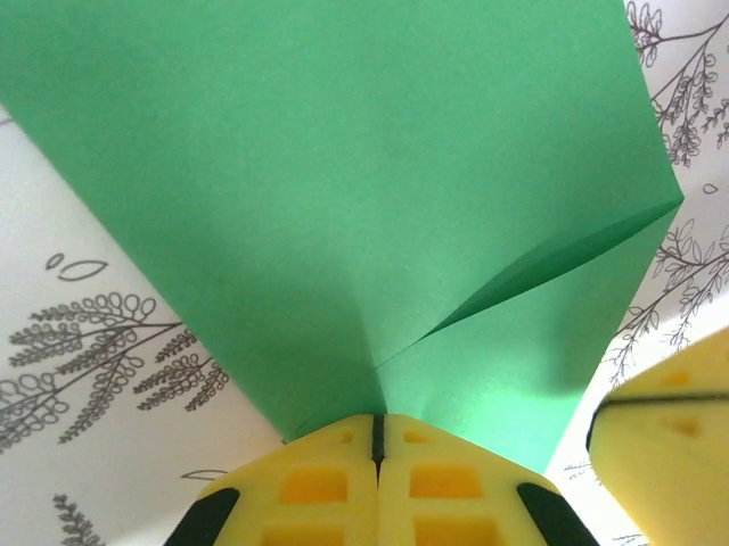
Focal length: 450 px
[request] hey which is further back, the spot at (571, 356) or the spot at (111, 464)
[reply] the spot at (571, 356)
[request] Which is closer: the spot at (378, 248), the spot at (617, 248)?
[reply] the spot at (378, 248)
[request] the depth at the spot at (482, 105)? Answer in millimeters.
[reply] about 79 millimetres
